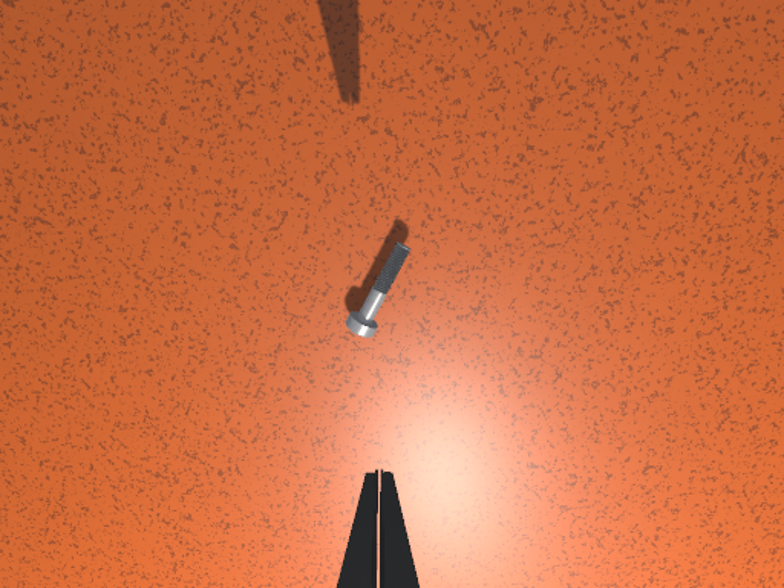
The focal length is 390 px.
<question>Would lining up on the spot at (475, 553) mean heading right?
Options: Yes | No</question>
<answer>Yes</answer>
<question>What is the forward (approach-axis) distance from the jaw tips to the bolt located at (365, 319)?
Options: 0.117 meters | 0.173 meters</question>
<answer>0.117 meters</answer>
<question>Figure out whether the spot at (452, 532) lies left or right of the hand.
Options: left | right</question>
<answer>right</answer>
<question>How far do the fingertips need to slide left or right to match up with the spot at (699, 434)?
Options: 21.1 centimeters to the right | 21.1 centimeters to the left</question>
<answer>21.1 centimeters to the right</answer>
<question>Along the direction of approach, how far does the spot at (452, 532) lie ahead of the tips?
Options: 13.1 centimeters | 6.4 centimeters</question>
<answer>13.1 centimeters</answer>
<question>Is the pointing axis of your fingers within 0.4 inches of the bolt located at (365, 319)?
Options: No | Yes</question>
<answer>No</answer>
